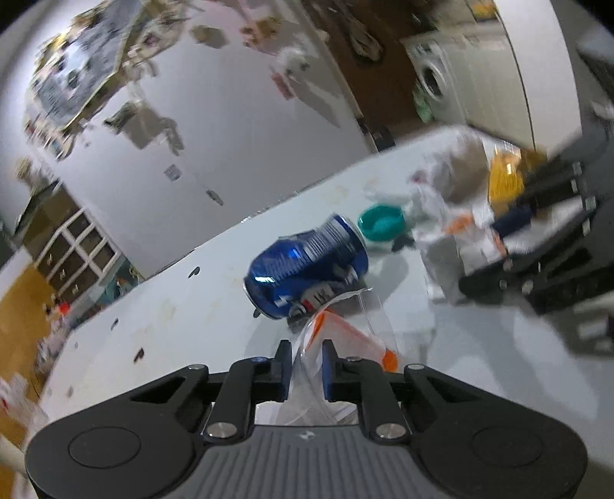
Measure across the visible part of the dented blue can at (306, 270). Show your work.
Physical size ≈ 11.1 cm
Edges: (250, 301), (364, 239)
Apparent size = √((364 - 250)² + (301 - 239)²) = 130 px
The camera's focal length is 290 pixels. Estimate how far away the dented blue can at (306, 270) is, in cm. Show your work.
Distance from the camera = focal length · physical size / apparent size = 290 · 11.1 / 130 = 24.8 cm
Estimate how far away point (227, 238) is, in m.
0.497
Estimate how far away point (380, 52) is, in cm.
213.4
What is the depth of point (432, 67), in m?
1.741
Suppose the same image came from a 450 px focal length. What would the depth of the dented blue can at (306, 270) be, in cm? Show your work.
Distance from the camera = focal length · physical size / apparent size = 450 · 11.1 / 130 = 38.4 cm
